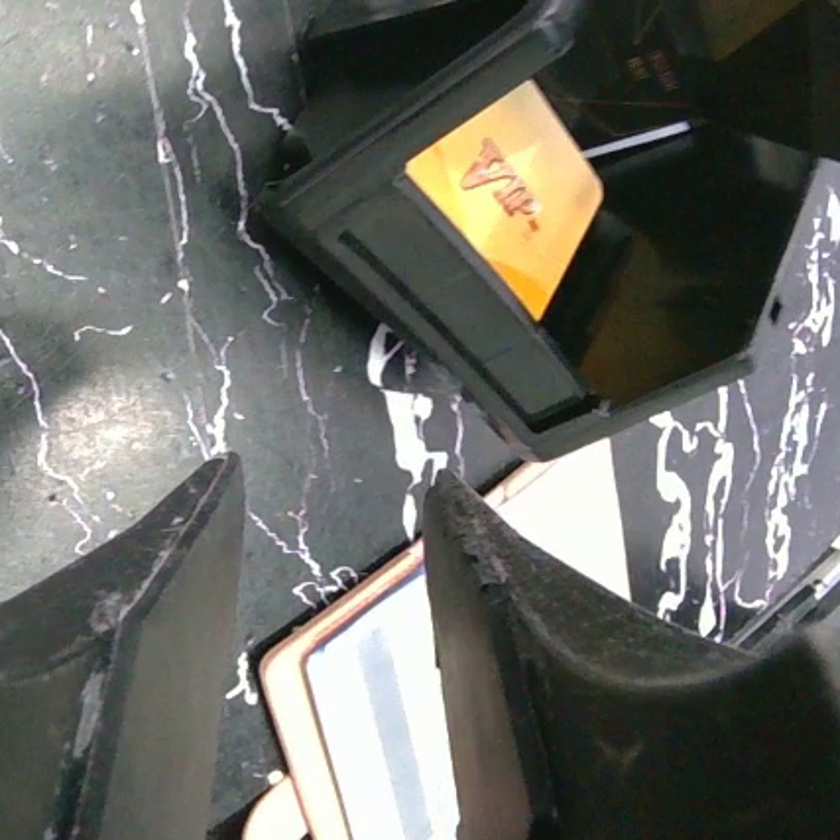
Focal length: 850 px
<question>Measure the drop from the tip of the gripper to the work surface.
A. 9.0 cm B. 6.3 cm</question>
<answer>B. 6.3 cm</answer>
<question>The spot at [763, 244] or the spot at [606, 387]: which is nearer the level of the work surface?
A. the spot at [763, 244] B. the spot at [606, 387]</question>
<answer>B. the spot at [606, 387]</answer>
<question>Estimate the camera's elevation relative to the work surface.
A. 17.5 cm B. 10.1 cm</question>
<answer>A. 17.5 cm</answer>
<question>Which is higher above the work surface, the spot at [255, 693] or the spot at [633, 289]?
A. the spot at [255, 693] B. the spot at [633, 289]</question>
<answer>B. the spot at [633, 289]</answer>
